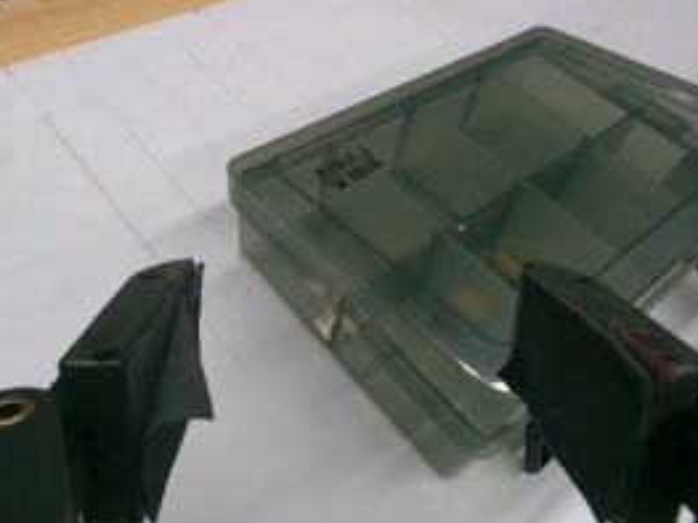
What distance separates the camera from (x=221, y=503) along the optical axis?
7.18 inches

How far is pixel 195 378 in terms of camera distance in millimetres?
89

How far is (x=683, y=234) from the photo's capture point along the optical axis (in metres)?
0.210

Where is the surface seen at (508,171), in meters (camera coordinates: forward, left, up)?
(0.243, -0.065, 0.037)

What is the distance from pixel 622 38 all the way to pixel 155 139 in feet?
1.068

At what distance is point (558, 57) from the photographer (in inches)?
11.91

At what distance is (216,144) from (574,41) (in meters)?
0.188

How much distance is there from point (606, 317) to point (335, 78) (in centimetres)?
28.0

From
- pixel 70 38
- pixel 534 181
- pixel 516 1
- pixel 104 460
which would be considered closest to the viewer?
pixel 104 460

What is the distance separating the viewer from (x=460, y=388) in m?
0.171

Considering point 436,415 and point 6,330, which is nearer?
point 436,415

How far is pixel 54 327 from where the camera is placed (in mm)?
210

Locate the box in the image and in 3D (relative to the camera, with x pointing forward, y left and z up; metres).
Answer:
[518,211], at (0.245, -0.069, 0.021)

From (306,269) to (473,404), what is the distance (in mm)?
72

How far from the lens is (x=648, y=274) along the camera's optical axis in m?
0.202

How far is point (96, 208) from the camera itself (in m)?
0.250

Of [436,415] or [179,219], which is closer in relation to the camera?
[436,415]

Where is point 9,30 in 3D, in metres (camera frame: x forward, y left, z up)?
(0.343, 0.211, 0.144)
